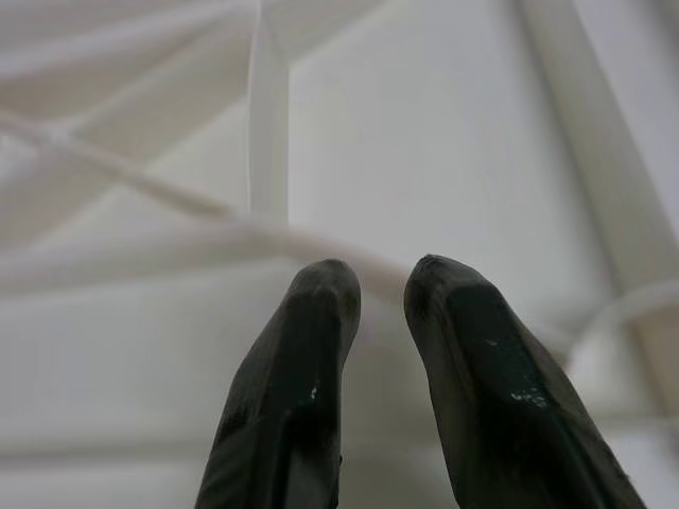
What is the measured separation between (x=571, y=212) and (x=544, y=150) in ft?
0.085

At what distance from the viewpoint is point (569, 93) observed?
0.503ft

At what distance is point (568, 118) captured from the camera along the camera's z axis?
0.492 feet

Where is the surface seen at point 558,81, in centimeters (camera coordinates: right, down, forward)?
(7.8, -6.2, 15.7)

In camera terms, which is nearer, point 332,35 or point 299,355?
point 299,355

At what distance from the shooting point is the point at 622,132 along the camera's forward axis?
0.140m

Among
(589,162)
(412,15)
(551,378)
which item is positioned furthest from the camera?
(412,15)

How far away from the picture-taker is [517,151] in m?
0.153

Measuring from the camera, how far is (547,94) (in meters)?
0.157

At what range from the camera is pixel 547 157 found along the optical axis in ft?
0.485

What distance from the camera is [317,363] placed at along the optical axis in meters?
0.063

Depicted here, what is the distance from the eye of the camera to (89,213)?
0.564ft

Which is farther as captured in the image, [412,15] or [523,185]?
[412,15]

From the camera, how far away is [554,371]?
0.208ft

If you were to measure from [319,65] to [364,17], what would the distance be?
0.033 m

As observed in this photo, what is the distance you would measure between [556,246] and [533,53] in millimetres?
82

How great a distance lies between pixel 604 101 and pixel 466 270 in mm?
104

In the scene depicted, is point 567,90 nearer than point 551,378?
No

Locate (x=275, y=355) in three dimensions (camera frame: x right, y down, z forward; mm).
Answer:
(-10, 16, 65)

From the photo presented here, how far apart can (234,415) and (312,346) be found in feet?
0.049

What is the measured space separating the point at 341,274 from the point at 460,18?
15.7 centimetres

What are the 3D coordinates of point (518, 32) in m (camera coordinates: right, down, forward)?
(0.070, -0.089, 0.174)

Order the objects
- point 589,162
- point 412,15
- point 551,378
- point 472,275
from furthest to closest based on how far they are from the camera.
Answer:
point 412,15 → point 589,162 → point 472,275 → point 551,378
